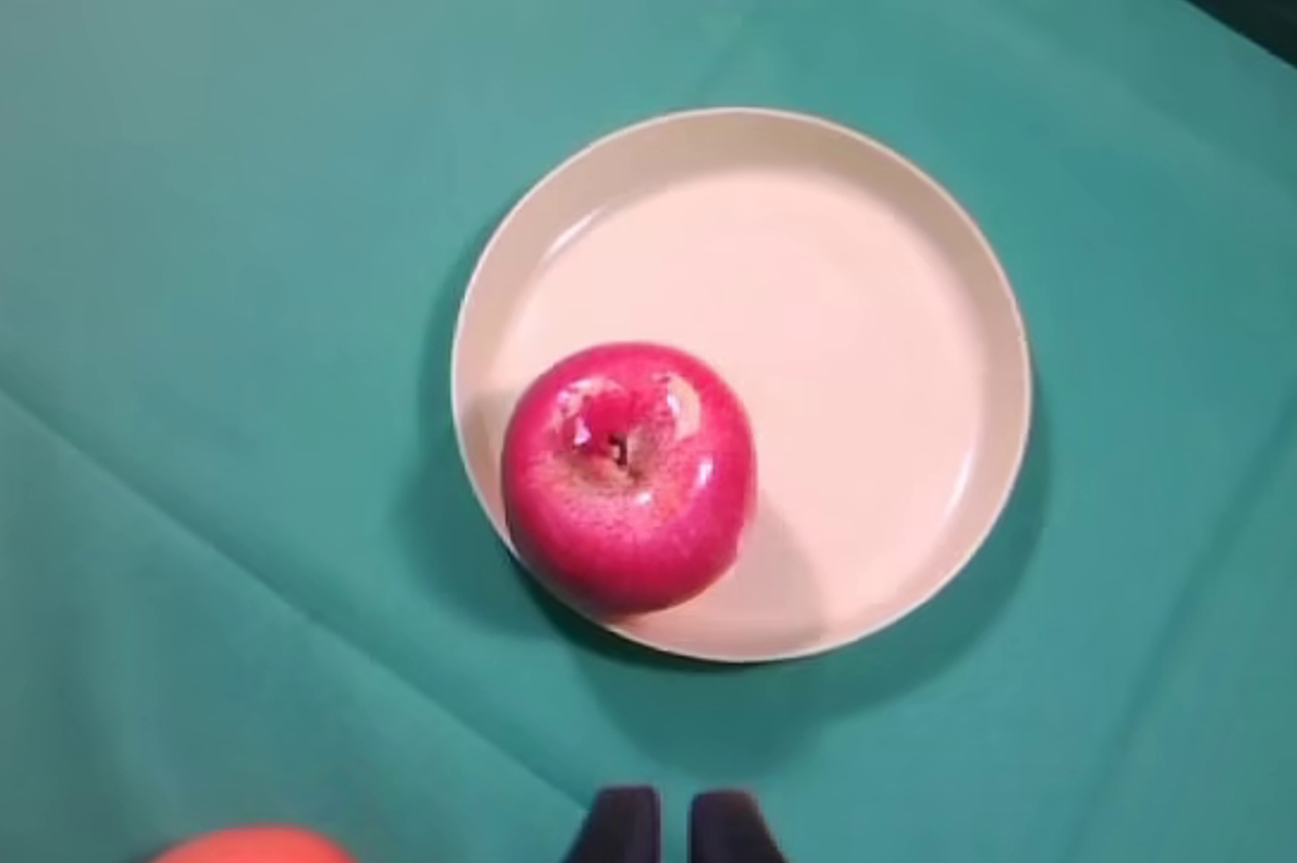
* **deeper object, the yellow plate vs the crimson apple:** the yellow plate
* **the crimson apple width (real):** 6.9cm
